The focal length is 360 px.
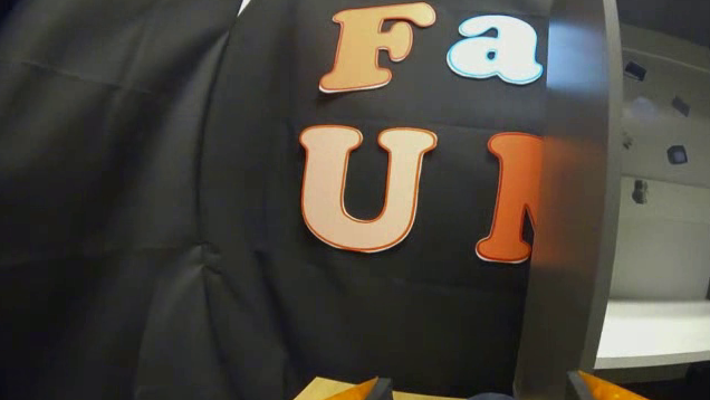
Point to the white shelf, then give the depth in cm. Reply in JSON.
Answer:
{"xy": [688, 333], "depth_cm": 24.8}

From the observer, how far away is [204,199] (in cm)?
85.0

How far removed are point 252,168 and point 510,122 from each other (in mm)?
622

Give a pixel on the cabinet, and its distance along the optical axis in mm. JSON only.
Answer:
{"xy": [572, 182], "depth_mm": 345}

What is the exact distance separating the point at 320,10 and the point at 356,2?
10.3 centimetres

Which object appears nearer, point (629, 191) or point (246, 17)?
point (629, 191)

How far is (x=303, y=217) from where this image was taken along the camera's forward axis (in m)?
0.825

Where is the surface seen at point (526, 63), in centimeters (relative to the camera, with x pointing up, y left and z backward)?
(37.2, -36.8, -70.0)

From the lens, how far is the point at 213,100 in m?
0.878

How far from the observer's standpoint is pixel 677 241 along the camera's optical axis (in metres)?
0.411

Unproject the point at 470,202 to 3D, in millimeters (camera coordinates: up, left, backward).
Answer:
(-6, -230, -683)

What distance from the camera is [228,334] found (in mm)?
827

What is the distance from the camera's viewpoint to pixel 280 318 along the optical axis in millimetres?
860

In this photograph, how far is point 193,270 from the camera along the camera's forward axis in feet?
2.642

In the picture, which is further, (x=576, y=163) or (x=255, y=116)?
(x=255, y=116)

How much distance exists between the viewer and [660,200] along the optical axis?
1.405 ft

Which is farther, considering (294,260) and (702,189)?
(294,260)

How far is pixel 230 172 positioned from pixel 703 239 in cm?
103.7

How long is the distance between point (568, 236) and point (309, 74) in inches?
29.72
